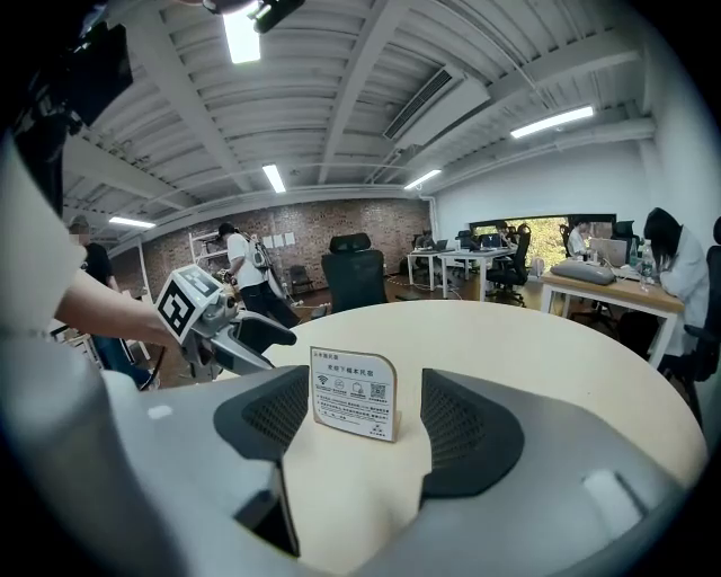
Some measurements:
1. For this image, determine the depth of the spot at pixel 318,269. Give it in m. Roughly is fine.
Approximately 4.0 m.
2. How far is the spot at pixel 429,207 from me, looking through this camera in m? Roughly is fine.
4.5 m.
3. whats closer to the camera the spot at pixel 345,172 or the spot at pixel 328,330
That's the spot at pixel 328,330.
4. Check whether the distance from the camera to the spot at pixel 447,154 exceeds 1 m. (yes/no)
yes
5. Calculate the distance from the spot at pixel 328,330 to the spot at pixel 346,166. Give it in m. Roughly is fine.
Straight line: 3.7 m.
